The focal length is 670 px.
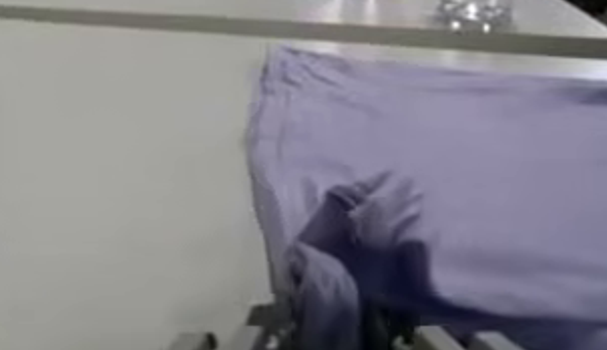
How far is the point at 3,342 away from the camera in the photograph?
207mm

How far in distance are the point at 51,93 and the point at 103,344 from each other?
22.0 centimetres

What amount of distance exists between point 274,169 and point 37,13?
356mm

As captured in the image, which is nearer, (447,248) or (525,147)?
(447,248)

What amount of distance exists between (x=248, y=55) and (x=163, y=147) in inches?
6.04

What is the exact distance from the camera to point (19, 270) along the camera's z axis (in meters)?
0.239

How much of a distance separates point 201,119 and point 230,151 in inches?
1.67

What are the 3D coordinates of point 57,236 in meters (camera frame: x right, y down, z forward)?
(-0.097, 0.024, 0.259)

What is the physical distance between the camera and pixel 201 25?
0.560m

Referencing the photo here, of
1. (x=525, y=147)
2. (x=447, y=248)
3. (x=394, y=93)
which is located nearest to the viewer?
(x=447, y=248)

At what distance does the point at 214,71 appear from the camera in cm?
43.3

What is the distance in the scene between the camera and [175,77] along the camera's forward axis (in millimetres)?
421

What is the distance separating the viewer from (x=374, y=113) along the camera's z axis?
38.1 cm

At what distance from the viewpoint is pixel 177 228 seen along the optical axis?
10.65 inches

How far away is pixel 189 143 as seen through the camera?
1.109ft

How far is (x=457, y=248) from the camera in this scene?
10.82 inches

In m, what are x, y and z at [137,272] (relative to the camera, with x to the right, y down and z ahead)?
(-0.061, 0.036, 0.243)

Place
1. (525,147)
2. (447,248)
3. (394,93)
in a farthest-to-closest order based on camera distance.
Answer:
(394,93), (525,147), (447,248)

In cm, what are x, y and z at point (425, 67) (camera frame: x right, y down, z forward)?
(8.3, -7.3, 45.2)

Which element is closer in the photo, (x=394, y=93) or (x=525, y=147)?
(x=525, y=147)

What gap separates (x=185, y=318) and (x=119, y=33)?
32.8 centimetres

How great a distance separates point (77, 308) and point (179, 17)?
38.1 cm
